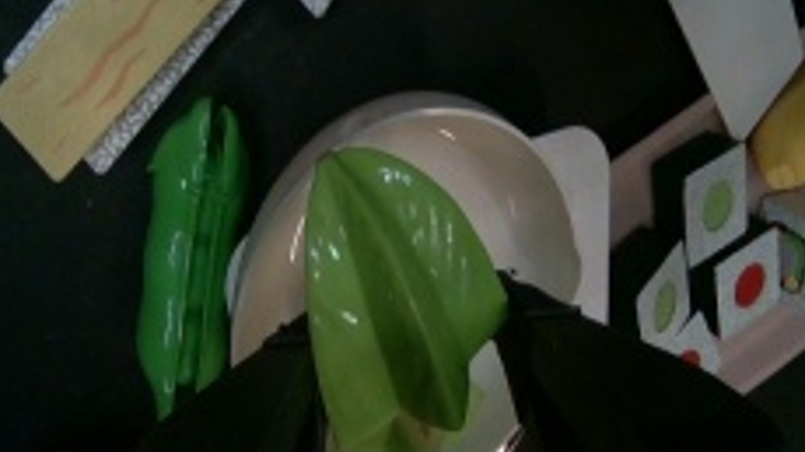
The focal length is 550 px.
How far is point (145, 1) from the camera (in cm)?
15.9
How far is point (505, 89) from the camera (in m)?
0.230
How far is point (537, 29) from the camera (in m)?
0.226
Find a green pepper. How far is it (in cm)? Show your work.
Pixel: (201, 169)
Edge pixels: (144, 253), (227, 261)
Size in the image = sqrt((227 - 144)^2 + (261 - 253)^2) = 83 px
Actual size: about 2.8 cm
Depth = focal length * actual size / size in the image = 550 * 2.8 / 83 = 18.6 cm
